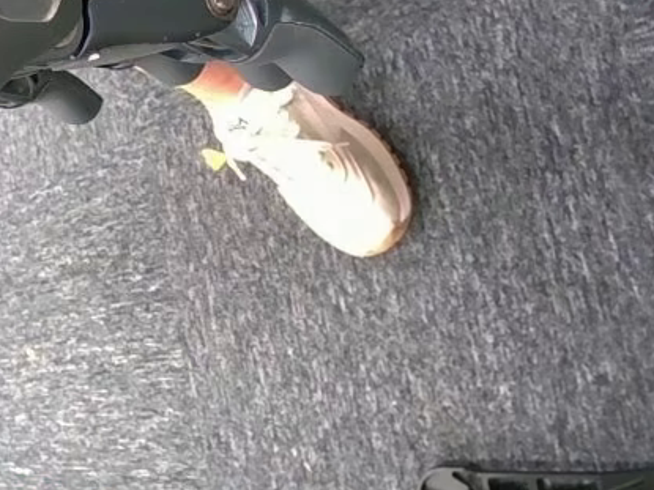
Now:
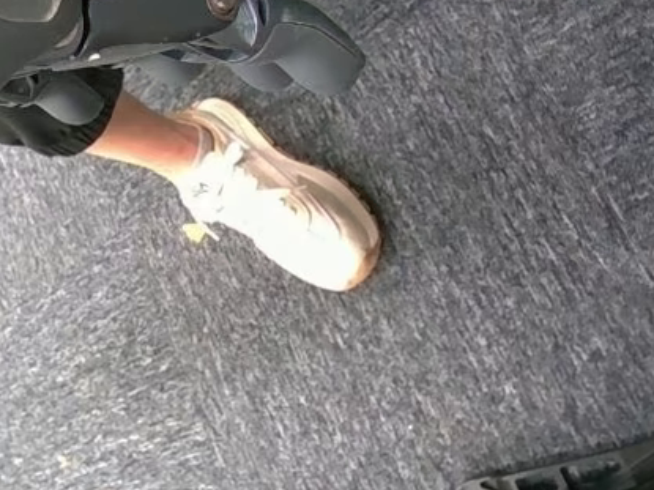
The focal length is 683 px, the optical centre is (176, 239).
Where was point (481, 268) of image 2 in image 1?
[508, 267]
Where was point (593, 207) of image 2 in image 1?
[644, 233]
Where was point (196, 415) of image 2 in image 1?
[177, 341]
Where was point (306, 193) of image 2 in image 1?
[347, 150]
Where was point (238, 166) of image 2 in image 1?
[284, 108]
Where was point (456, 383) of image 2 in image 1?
[451, 372]
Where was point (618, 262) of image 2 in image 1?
[653, 294]
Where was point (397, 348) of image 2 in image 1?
[400, 325]
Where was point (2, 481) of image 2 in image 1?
out of view
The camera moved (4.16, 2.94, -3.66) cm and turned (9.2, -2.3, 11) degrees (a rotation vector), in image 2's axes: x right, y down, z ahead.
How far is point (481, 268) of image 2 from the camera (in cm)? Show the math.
In image 1: (508, 267)
Lens distortion: small
Corrected for the turn = (508, 267) rotated by (-9.2, 2.3, -11) degrees = (557, 310)
Disparity in x = 557 - 481 = 76 px
Pixels from centre = 557 - 176 = 381 px
Depth = (focal length * move right - pixels from centre * move ahead) / disparity = (683 * 4.16 - 381 * (-3.66)) / 76 = (2841.28 - (-1394.46)) / 76 = 4235.74 / 76 = 55.7 cm
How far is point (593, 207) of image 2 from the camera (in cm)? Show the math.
In image 1: (644, 233)
Lens distortion: small
Corrected for the turn = (644, 233) rotated by (-9.2, 2.3, -11) degrees = (686, 249)
Disparity in x = 686 - 593 = 93 px
Pixels from centre = 686 - 176 = 510 px
Depth = (focal length * move right - pixels from centre * move ahead) / disparity = (683 * 4.16 - 510 * (-3.66)) / 93 = (2841.28 - (-1866.6)) / 93 = 4707.88 / 93 = 50.6 cm
